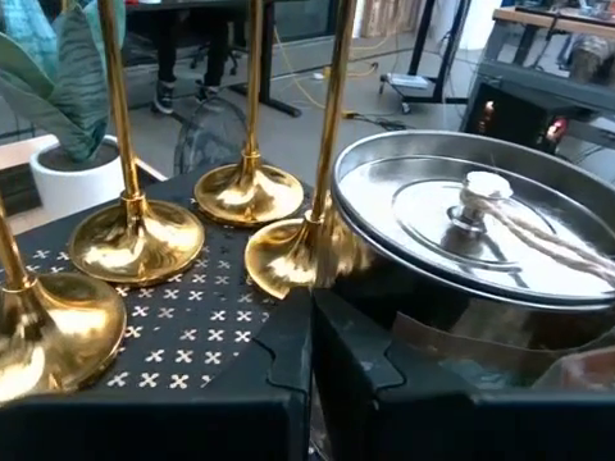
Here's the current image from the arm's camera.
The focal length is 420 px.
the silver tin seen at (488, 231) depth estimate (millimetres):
100
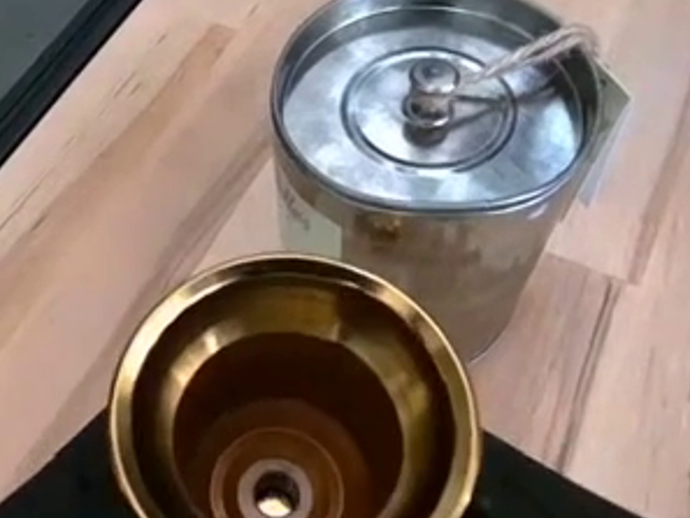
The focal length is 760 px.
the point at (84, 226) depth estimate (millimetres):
270
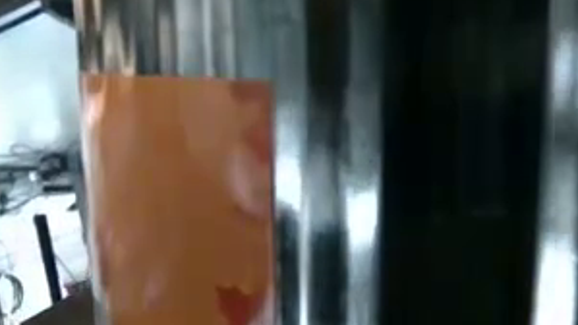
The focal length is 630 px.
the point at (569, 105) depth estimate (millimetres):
49
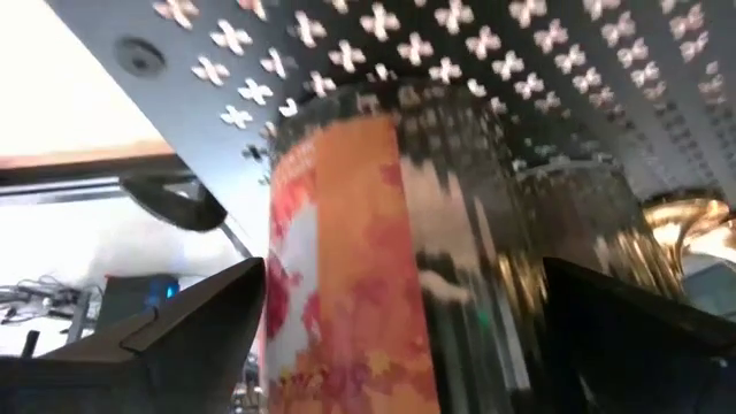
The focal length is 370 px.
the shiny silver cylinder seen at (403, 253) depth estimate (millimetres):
72
